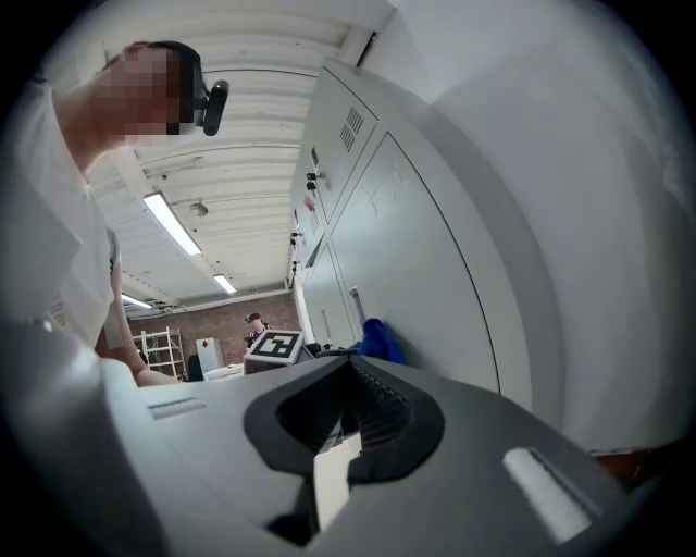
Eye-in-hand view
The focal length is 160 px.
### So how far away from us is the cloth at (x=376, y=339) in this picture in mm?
About 226mm.

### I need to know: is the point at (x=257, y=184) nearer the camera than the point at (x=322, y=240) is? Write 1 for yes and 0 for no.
0

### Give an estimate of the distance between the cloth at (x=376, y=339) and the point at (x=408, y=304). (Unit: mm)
73mm

